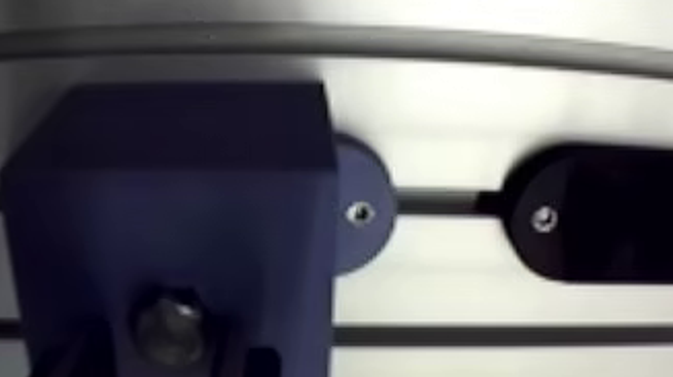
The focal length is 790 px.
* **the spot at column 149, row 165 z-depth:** 16 centimeters
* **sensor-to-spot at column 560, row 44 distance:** 23 centimeters
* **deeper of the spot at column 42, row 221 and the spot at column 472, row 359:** the spot at column 472, row 359
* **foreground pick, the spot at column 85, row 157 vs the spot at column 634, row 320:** the spot at column 85, row 157
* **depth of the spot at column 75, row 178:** 16 centimeters
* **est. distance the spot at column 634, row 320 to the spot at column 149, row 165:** 19 centimeters
